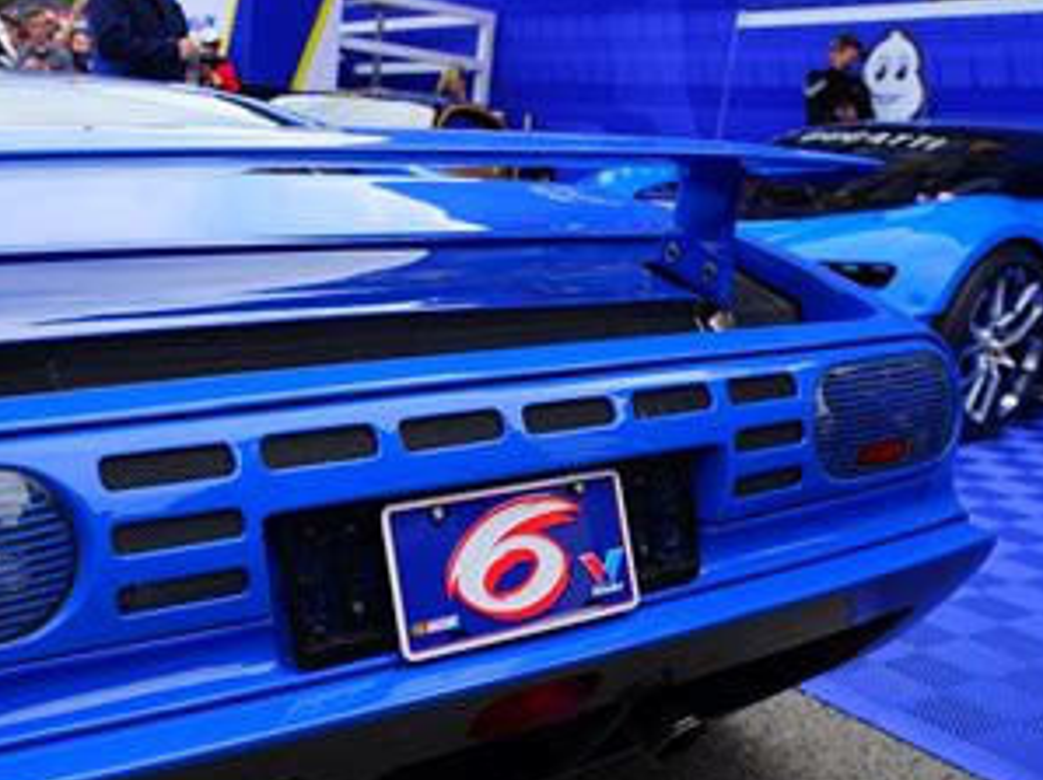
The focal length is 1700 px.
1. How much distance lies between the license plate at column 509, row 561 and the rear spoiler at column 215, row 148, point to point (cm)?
58 cm
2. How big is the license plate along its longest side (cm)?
28 cm
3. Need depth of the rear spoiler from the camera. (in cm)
192 cm
